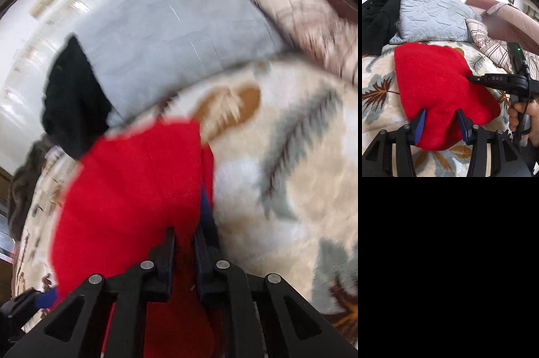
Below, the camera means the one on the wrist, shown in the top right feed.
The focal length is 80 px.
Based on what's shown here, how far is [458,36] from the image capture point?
0.43 m

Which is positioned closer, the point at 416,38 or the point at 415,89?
the point at 415,89

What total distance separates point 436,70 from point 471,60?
0.24 metres

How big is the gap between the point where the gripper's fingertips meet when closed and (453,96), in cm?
3.1

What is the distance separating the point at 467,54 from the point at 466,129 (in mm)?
358

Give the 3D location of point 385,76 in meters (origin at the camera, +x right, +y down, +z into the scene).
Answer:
(-0.173, -0.034, 0.173)

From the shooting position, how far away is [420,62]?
157mm

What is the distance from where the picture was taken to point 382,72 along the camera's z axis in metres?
0.18

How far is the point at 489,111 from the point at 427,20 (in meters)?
0.42

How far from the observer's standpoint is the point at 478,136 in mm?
63

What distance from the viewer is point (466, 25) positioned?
1.402 feet

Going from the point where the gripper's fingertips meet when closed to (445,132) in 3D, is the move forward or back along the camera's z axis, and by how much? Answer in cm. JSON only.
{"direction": "back", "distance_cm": 2.3}

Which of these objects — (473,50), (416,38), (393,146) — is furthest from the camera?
(473,50)

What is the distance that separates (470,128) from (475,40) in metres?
0.51

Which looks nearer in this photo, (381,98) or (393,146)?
(393,146)

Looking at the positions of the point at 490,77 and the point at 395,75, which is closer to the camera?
the point at 490,77

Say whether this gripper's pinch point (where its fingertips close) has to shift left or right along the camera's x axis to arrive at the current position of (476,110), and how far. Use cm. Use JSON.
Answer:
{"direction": "right", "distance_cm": 6.4}

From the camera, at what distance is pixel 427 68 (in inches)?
5.98

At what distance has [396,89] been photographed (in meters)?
0.17

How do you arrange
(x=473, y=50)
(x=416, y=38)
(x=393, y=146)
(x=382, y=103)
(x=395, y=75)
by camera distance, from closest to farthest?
(x=393, y=146) → (x=382, y=103) → (x=395, y=75) → (x=416, y=38) → (x=473, y=50)

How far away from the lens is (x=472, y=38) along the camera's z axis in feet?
1.59

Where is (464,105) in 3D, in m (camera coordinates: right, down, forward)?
(0.025, 0.029, 0.147)

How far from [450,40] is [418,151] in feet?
1.67

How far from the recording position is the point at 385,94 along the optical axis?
0.15 metres

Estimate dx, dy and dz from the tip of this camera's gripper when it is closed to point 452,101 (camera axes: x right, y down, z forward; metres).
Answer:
(0.017, -0.014, 0.006)

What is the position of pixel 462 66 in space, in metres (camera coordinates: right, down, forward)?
(0.031, -0.057, 0.213)

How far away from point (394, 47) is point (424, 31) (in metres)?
0.15
